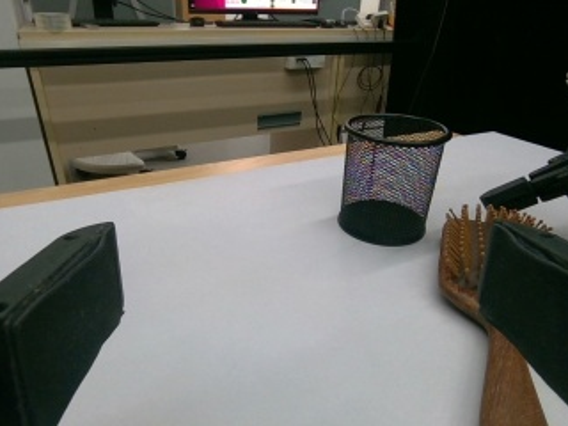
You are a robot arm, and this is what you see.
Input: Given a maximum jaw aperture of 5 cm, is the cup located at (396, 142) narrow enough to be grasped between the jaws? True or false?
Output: false
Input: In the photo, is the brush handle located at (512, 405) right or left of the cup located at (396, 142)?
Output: right
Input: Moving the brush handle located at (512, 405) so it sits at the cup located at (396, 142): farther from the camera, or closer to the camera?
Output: farther
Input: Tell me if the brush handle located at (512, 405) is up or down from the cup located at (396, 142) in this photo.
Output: down
